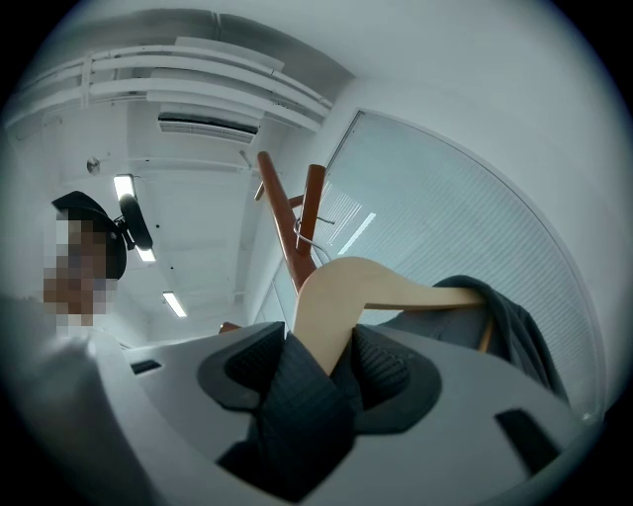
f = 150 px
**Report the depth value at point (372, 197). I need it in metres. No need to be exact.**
0.69

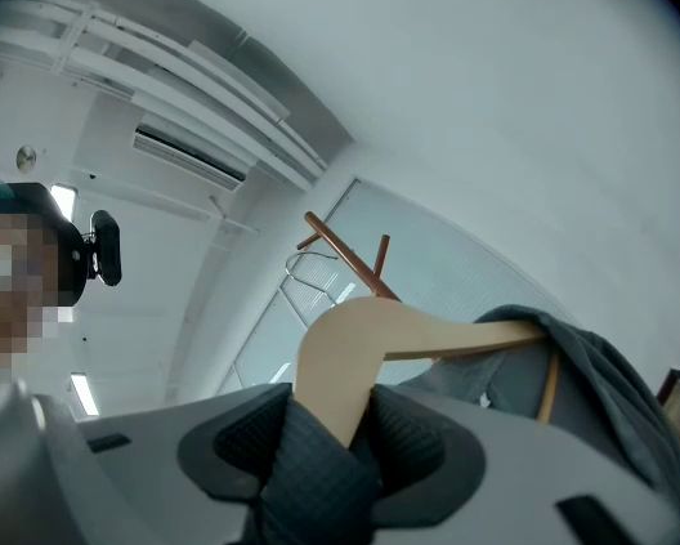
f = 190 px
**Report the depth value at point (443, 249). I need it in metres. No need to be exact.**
0.84

